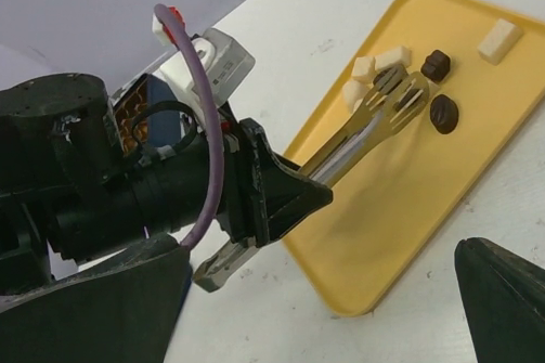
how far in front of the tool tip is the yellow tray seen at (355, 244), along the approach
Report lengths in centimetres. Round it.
~16cm
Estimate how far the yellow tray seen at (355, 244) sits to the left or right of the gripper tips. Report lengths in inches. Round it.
right 1in
